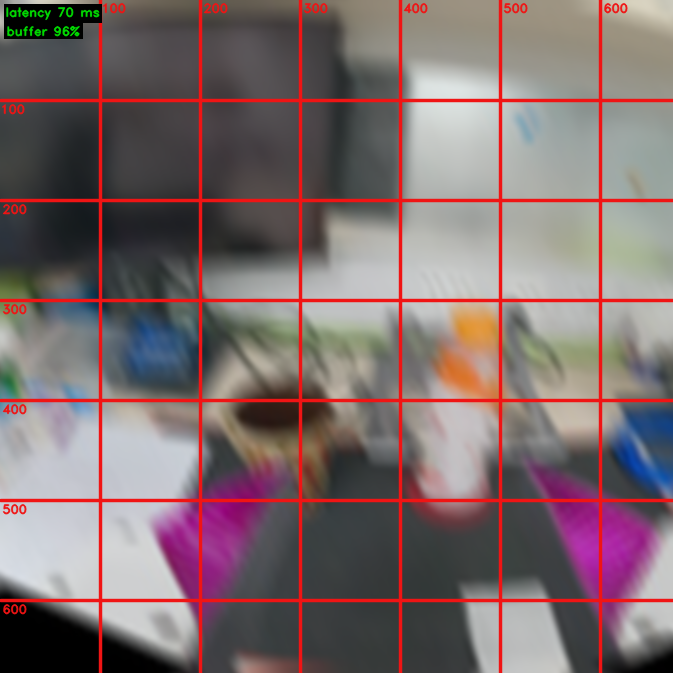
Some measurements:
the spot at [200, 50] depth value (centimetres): 45.8
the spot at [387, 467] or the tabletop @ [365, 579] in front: tabletop @ [365, 579]
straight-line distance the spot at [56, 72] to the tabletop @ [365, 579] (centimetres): 63.8
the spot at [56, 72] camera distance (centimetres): 42.1
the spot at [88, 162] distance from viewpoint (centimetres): 49.1
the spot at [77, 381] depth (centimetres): 52.4
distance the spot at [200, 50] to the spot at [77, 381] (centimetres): 42.7
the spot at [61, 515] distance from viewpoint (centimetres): 36.6
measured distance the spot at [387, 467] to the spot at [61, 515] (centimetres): 34.5
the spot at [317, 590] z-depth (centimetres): 34.5
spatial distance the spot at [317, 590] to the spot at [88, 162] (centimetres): 52.7
